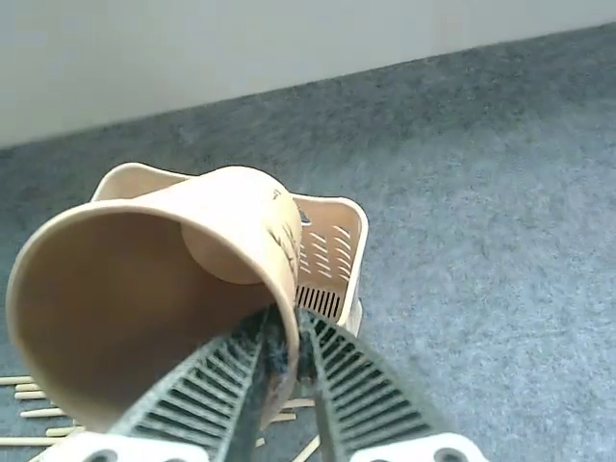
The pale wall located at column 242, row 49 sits 0.423 metres from the camera.
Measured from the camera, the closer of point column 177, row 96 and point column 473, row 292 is point column 473, row 292.
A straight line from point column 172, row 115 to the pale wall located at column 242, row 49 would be 0.108 metres long.
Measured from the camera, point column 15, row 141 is 0.465 metres away.
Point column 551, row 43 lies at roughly 0.479 metres from the camera.
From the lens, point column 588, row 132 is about 0.422 metres away.
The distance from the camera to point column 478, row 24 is 0.455 metres.
